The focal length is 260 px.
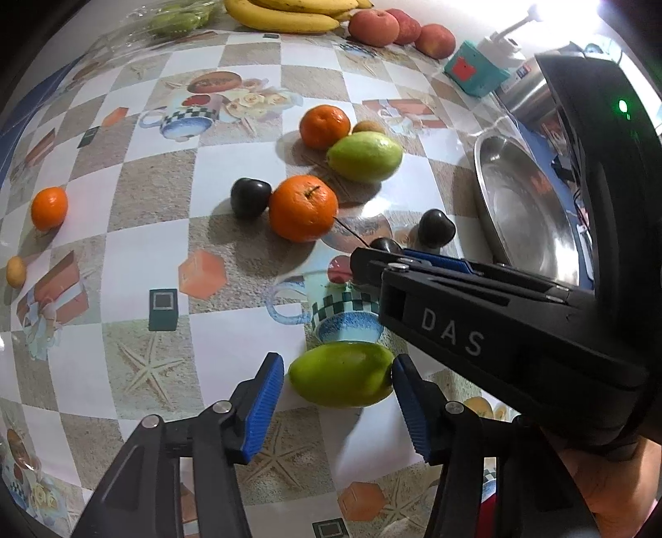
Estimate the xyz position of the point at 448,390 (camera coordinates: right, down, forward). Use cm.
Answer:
(8.5, 7.4, 16.8)

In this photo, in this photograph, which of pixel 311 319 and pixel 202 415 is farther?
pixel 311 319

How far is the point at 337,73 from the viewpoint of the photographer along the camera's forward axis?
0.657 ft

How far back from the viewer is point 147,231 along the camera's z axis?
0.129 meters

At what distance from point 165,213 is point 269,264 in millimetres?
81

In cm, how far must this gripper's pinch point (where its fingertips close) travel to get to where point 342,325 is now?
2.9

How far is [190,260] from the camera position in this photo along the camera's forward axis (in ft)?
0.443

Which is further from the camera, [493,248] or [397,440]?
[493,248]

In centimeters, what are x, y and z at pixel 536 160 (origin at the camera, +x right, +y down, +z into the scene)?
(37.2, -24.3, 31.4)

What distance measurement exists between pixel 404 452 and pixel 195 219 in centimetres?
21.0

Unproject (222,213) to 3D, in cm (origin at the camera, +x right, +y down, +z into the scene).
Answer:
(-7.2, -5.0, 14.6)

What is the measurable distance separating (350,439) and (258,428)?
9.0cm

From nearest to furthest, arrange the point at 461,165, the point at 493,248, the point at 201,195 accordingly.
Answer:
the point at 201,195
the point at 493,248
the point at 461,165

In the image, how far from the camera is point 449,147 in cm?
22.4

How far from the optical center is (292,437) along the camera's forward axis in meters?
0.133

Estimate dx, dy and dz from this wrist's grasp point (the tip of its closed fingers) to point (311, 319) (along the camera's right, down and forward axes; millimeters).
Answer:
(-14, -18, 20)

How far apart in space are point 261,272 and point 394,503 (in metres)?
0.185

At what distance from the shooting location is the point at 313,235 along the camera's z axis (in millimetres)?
139

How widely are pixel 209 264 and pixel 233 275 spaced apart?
0.017m

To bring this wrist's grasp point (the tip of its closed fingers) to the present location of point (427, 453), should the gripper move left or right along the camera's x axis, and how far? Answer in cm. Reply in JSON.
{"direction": "right", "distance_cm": 2.7}

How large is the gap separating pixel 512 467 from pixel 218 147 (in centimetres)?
23.5

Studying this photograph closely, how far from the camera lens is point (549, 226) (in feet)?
0.871

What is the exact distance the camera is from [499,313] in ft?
0.154

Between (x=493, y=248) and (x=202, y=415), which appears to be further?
(x=493, y=248)

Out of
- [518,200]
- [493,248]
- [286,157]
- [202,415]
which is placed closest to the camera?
[202,415]

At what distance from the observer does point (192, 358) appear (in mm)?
126

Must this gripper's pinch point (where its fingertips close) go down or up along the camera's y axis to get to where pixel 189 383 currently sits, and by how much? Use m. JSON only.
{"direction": "down", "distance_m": 0.018}
